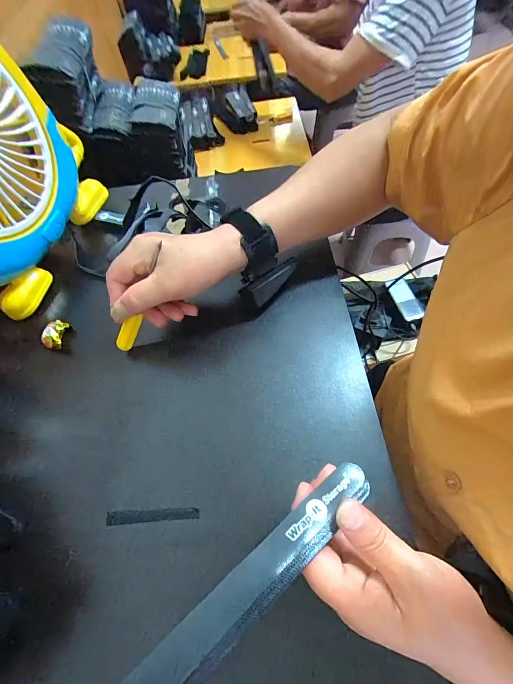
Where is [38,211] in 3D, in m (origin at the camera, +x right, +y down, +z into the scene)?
(-0.256, -0.151, 0.384)

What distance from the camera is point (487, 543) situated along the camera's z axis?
0.630 ft

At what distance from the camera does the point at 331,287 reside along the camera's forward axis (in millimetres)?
383

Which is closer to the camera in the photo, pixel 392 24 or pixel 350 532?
pixel 350 532

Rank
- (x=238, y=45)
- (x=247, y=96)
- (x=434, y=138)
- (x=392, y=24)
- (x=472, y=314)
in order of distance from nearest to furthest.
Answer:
1. (x=472, y=314)
2. (x=434, y=138)
3. (x=392, y=24)
4. (x=247, y=96)
5. (x=238, y=45)

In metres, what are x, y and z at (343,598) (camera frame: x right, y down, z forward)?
(0.052, 0.154, 0.176)

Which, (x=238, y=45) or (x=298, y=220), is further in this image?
(x=238, y=45)

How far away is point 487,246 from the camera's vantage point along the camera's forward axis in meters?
0.24

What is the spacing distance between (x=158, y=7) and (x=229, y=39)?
0.838 feet

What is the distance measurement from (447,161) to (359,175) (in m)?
0.10

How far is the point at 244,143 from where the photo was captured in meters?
0.97

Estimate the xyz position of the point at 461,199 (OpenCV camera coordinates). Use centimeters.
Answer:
(16.4, -11.2, 25.4)

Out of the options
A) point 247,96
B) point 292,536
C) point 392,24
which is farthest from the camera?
point 247,96

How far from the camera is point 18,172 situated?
36.6 centimetres

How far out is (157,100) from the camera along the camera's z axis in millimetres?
678

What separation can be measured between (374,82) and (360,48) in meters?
0.11

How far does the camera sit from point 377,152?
0.32 m

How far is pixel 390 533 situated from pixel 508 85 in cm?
29.8

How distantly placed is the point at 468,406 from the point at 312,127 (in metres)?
1.61

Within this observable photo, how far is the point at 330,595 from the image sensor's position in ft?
0.59

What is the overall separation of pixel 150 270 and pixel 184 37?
146.7 centimetres

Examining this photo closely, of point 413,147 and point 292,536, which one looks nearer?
point 292,536

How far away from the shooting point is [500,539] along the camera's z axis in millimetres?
187
